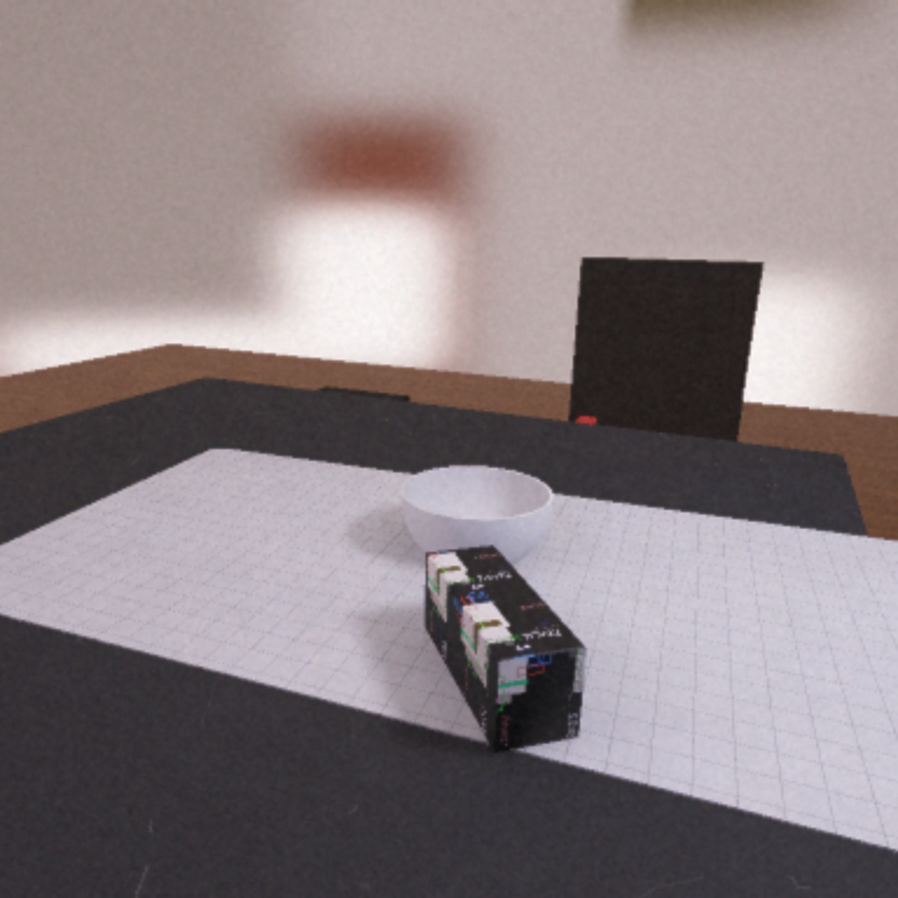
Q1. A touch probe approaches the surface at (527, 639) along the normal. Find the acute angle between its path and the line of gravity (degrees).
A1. Around 0°.

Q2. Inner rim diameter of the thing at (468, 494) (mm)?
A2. Around 99 millimetres.

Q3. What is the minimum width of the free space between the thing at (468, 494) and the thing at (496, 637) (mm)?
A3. Around 47 millimetres.

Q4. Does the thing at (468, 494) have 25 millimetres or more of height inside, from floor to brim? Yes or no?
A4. Yes.

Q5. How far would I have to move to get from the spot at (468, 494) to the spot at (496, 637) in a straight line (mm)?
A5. Around 242 millimetres.

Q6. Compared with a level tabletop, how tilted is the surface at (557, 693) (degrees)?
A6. Around 90°.

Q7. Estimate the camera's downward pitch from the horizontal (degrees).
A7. Around 17°.

